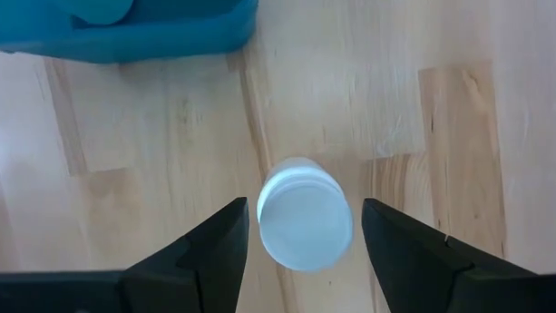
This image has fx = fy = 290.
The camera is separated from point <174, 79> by 6.9 inches.
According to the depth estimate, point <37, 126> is 7.1 inches from the camera.
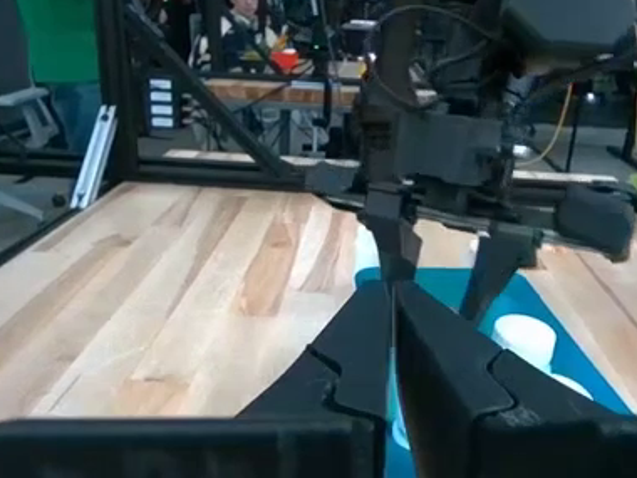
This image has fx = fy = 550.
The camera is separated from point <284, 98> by 64.3 inches.
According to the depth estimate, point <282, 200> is 29.2 inches from the camera.
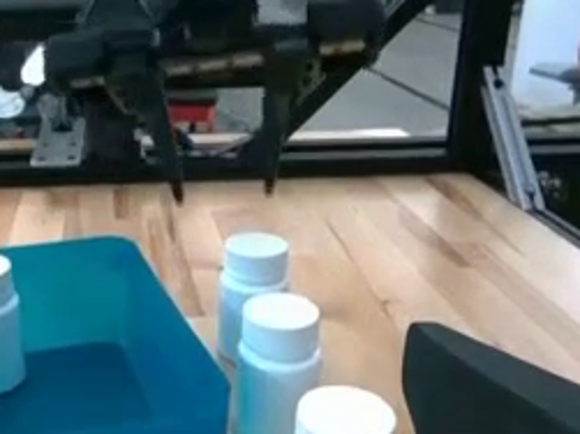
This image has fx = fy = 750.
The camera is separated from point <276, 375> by 14.1 inches.
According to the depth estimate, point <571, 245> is 26.6 inches from the camera.
